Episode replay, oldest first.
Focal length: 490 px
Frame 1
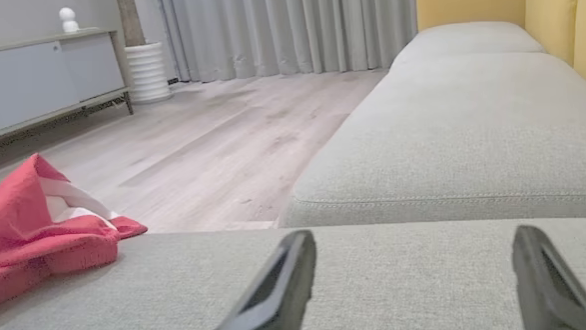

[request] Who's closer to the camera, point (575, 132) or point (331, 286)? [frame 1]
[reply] point (331, 286)
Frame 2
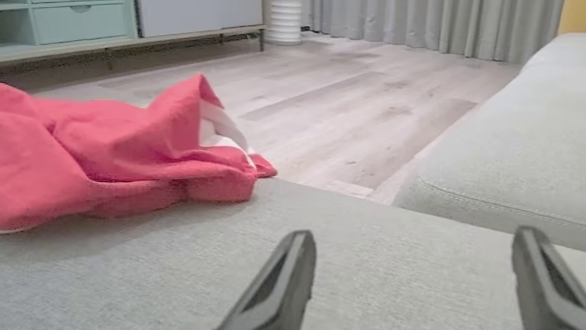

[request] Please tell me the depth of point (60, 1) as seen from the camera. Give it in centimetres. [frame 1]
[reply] 324
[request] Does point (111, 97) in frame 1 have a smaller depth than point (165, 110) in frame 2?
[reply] No.
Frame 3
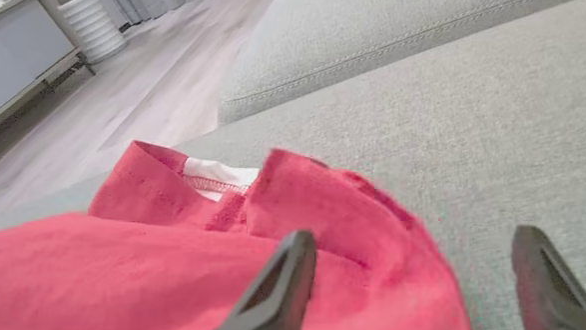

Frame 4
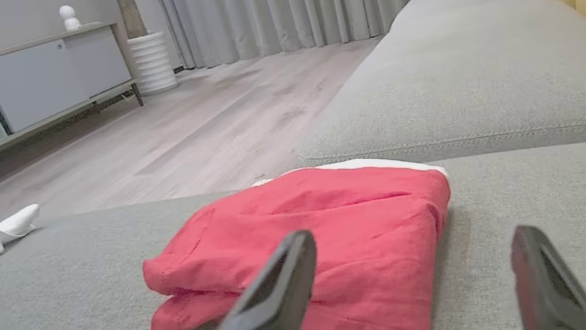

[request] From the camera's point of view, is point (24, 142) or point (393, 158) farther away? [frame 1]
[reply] point (24, 142)
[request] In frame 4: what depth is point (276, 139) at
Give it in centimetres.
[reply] 195
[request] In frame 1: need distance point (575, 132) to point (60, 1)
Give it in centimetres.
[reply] 322
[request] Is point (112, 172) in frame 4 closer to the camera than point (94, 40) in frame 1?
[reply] Yes.
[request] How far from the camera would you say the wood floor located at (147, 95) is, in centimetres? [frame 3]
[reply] 221
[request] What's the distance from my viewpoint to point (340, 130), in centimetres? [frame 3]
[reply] 28
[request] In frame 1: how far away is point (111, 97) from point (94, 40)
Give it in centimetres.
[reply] 31
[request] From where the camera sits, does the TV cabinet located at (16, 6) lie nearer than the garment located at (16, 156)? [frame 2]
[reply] No.
